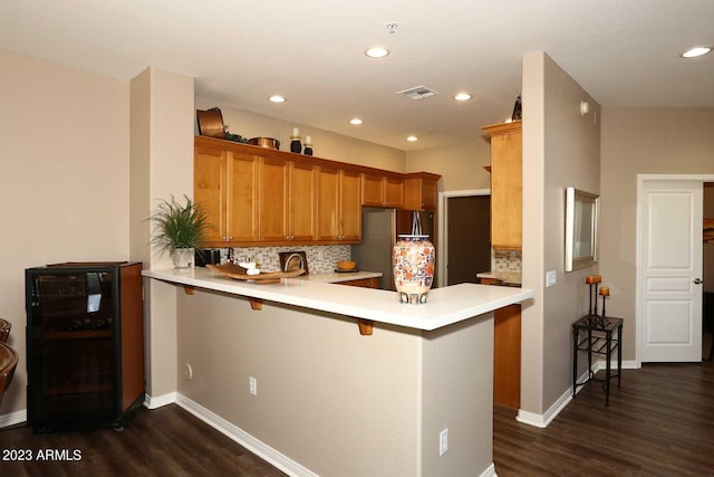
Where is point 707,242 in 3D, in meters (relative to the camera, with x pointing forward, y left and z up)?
(6.74, -5.40, -0.07)

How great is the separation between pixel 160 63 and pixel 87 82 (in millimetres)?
691

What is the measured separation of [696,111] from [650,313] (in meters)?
2.15

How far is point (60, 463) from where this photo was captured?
8.81 ft

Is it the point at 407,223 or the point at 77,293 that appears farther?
the point at 407,223

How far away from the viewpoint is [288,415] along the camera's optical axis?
8.53 feet

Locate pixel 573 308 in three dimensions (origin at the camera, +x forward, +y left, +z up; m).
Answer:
(3.80, -1.89, -0.61)

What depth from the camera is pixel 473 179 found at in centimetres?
610

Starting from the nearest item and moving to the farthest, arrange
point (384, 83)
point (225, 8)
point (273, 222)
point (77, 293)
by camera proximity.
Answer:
point (225, 8), point (77, 293), point (384, 83), point (273, 222)

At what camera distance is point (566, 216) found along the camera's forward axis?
3.52 metres

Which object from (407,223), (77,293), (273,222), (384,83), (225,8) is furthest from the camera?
(407,223)

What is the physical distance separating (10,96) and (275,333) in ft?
8.52

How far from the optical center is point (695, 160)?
454 cm

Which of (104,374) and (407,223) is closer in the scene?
(104,374)

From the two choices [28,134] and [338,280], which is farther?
[338,280]

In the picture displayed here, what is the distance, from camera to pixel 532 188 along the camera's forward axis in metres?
3.14

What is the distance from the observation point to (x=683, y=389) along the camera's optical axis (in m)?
3.95

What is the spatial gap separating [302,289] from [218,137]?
2.25 metres

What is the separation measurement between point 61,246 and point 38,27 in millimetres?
1566

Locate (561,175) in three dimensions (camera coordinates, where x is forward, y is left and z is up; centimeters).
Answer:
(345, -161, 49)

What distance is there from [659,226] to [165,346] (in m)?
5.01

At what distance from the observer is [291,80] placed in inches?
148

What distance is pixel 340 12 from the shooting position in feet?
8.45
